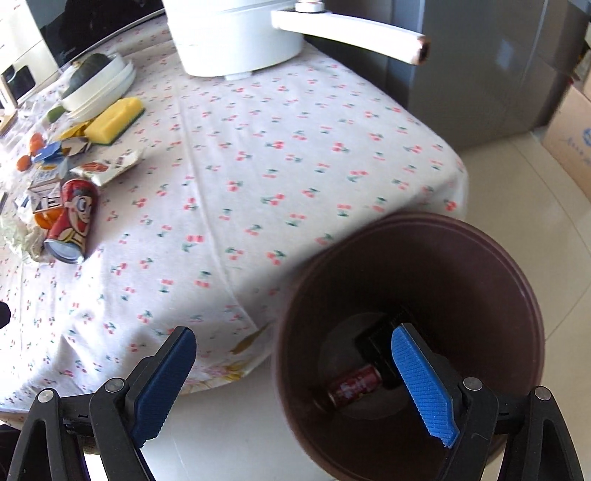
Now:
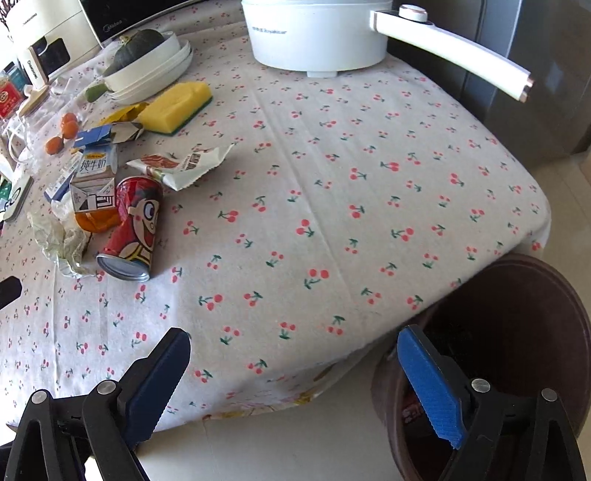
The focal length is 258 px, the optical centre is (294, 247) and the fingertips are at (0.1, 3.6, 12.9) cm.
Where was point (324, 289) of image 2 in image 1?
[197, 251]
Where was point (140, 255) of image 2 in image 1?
[73, 239]
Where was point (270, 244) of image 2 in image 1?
[164, 220]
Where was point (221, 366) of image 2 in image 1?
[121, 319]
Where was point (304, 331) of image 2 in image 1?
[179, 285]
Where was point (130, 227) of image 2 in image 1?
[66, 217]
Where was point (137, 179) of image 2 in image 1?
[75, 181]
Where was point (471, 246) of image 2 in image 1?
[344, 204]
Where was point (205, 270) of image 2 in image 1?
[118, 245]
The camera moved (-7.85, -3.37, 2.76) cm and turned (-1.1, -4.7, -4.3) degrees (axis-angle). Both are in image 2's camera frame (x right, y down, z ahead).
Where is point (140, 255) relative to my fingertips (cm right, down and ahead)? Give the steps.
Same point in image 1: (73, 239)
Lens distortion: too large to triangulate
Depth ≈ 17.7 cm
Right of the camera ≈ -12.2 cm
Down from the camera ≈ 0.6 cm
From the fingertips = (right, down, depth) − fingertips = (-12.2, 0.6, 17.7) − (0.1, 3.6, 12.9) = (-12.3, -3.0, 4.8) cm
Is that point where the fingertips would close? no
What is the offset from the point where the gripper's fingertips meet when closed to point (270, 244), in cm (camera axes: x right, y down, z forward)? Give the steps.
Same point in image 1: (164, 220)
Lens distortion: too large to triangulate
Depth ≈ 18.7 cm
Right of the camera = (x − centre x) × depth ÷ focal length = (270 − 294) × 18.7 ÷ 258 = -1.7 cm
Down from the camera = (y − centre y) × depth ÷ focal length = (244 − 247) × 18.7 ÷ 258 = -0.2 cm
From the fingertips = (right, down, depth) − fingertips = (-1.7, -0.2, 18.7) − (0.1, 3.6, 12.9) = (-1.8, -3.8, 5.8) cm
Is that point where the fingertips would close? no
